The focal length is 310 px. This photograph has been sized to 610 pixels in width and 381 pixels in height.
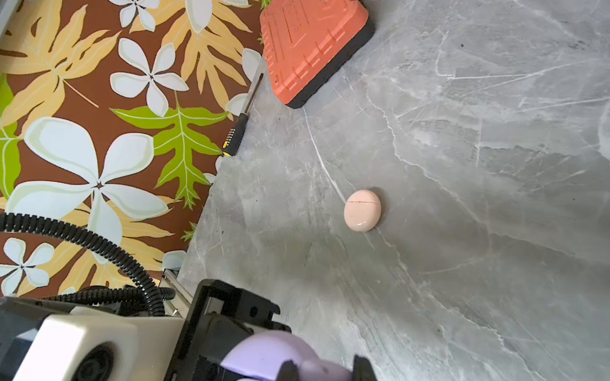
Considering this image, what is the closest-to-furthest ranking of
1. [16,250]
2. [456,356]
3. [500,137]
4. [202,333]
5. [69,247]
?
[202,333] < [456,356] < [500,137] < [16,250] < [69,247]

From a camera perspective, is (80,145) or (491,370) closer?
(491,370)

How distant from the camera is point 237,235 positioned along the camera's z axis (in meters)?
0.582

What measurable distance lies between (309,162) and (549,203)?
32.1cm

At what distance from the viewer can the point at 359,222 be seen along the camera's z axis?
1.232ft

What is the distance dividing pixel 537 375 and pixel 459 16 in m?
0.373

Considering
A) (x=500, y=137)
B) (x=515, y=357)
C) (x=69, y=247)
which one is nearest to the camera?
(x=515, y=357)

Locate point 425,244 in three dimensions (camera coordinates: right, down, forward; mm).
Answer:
(128, 54, 326)

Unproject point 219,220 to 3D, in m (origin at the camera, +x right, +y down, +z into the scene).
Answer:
(-0.173, 0.057, 0.647)

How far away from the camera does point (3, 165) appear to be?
0.546 meters

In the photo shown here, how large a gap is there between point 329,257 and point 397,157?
0.487ft

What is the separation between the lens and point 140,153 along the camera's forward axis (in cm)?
68.0

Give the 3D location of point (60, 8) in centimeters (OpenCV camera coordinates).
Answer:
(-42.2, -29.4, 56.9)

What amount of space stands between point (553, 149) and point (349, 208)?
0.688ft

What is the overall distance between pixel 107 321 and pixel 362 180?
335mm

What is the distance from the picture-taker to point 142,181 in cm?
69.0

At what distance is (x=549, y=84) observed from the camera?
0.961 ft

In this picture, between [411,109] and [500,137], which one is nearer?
[500,137]

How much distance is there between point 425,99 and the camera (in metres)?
0.386

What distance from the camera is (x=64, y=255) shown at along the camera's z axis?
616 millimetres

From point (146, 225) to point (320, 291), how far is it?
18.84 inches

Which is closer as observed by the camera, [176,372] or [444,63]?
[176,372]

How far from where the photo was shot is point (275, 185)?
0.549m
